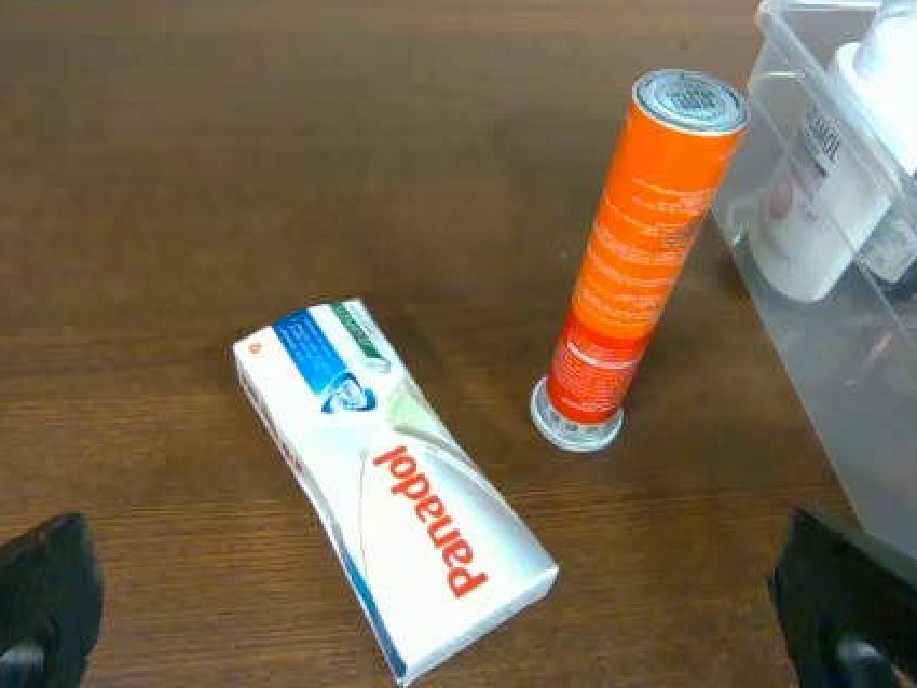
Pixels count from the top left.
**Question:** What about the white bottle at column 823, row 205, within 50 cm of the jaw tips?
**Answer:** Yes

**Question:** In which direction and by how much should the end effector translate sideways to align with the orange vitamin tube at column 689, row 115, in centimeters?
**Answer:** Around 5.7 cm to the right.

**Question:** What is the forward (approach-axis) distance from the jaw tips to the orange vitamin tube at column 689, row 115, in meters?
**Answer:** About 0.092 m, forward only.

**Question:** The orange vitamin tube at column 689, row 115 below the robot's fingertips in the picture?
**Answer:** No.

